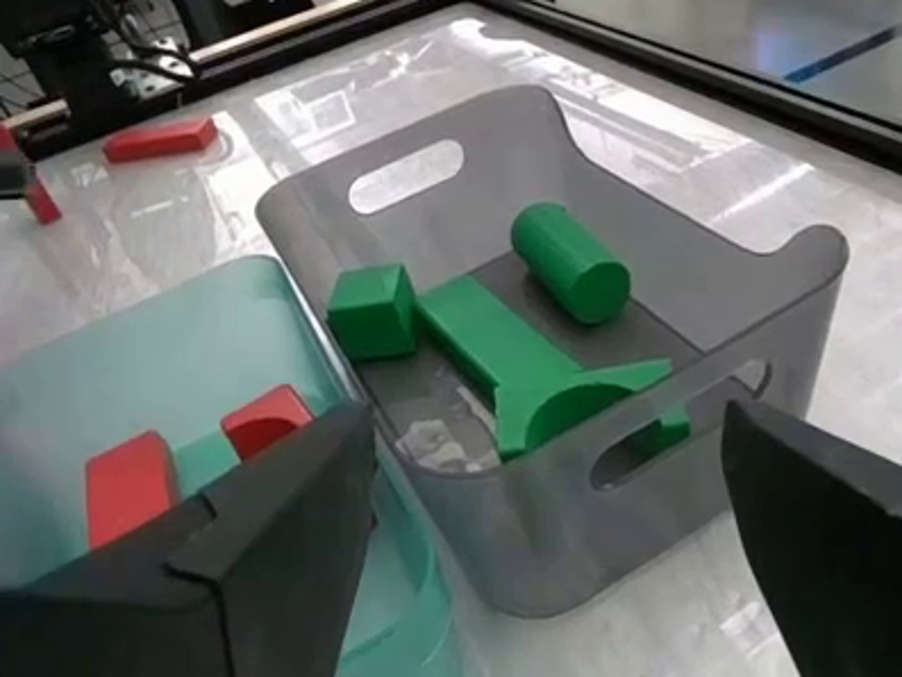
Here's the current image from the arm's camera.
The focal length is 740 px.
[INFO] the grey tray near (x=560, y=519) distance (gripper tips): 9.0 cm
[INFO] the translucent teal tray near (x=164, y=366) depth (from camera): 29.4 cm
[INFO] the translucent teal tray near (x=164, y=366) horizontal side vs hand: left
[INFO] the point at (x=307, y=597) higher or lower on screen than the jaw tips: lower
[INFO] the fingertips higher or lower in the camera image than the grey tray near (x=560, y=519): higher
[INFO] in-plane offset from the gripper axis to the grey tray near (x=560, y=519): right: 0.8 cm, down: 6.4 cm
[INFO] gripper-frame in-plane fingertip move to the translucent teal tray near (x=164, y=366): left: 14.0 cm, down: 7.3 cm
